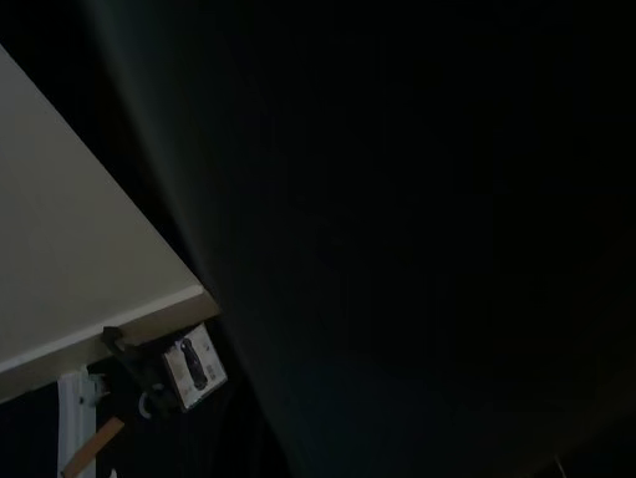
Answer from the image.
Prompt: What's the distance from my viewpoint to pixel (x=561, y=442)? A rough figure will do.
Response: around 6 centimeters

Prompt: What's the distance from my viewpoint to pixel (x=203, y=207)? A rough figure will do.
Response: around 5 centimeters

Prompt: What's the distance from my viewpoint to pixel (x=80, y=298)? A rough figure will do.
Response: around 80 centimeters

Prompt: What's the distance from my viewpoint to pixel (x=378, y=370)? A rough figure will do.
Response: around 5 centimeters

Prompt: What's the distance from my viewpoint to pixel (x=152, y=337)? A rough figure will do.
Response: around 89 centimeters

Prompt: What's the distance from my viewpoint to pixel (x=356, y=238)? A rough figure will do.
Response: around 4 centimeters

